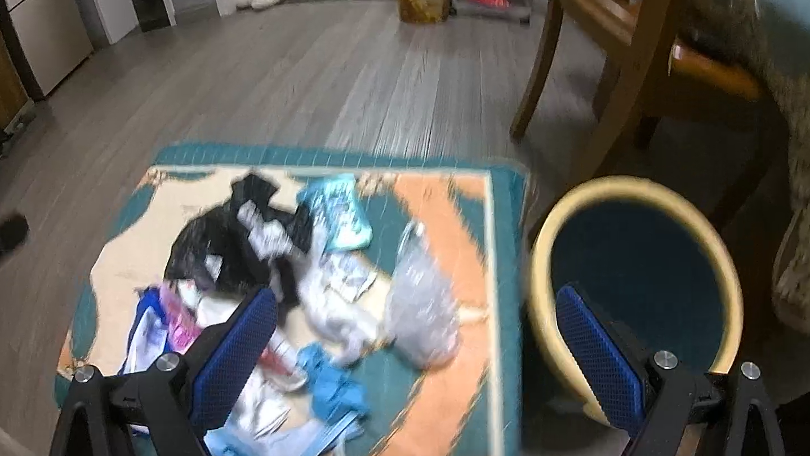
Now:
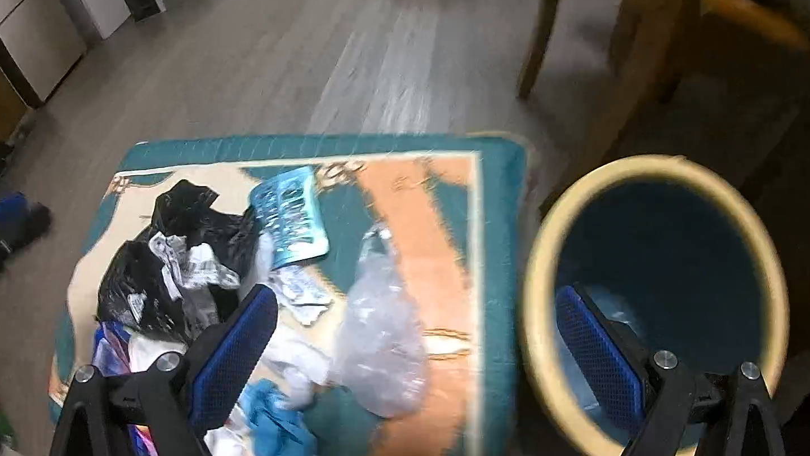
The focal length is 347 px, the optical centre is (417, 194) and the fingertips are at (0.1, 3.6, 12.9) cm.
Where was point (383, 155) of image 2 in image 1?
[414, 171]
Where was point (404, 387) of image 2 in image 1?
[439, 343]
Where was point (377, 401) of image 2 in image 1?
[418, 354]
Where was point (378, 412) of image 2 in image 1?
[418, 365]
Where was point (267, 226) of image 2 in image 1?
[318, 219]
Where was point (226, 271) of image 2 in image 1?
[294, 247]
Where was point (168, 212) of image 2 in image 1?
[243, 195]
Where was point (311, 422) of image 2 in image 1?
[358, 378]
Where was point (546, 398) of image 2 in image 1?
[547, 355]
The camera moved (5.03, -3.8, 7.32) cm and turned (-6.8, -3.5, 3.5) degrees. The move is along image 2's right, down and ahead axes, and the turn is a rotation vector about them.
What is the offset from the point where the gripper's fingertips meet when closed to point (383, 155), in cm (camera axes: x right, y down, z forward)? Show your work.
Same point in image 1: (414, 171)
Lens distortion: small
Without the rotation = (414, 171) rotated by (6.8, 3.5, -3.5) degrees = (433, 129)
Parallax in x = 433 − 383 = 50 px
Pixels from centre = 433 − 417 = 16 px
Depth = (focal length × move right − pixels from centre × move ahead) / parallax = (347 × 5.03 − 16 × 7.32) / 50 = (1745.41 − 117.12) / 50 = 1628.29 / 50 = 32.6 cm
Right of the camera = (x − centre x) × depth / focal length = (383 − 417) × 32.6 / 347 = -3.2 cm
Down from the camera = (y − centre y) × depth / focal length = (155 − 194) × 32.6 / 347 = -3.7 cm
From the fingertips = (right, down, depth) − fingertips = (-3.2, -3.7, 32.6) − (0.1, 3.6, 12.9) = (-3.3, -7.3, 19.7) cm
Between the fingers? no
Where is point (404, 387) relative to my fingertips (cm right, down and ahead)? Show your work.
Same point in image 1: (439, 343)
Lens distortion: too large to triangulate
Depth ≈ 19.1 cm
Right of the camera ≈ -0.8 cm
Down from the camera ≈ 12.0 cm
From the fingertips = (right, down, depth) − fingertips = (-0.8, 12.0, 19.1) − (0.1, 3.6, 12.9) = (-0.9, 8.4, 6.2) cm
Between the fingers? no
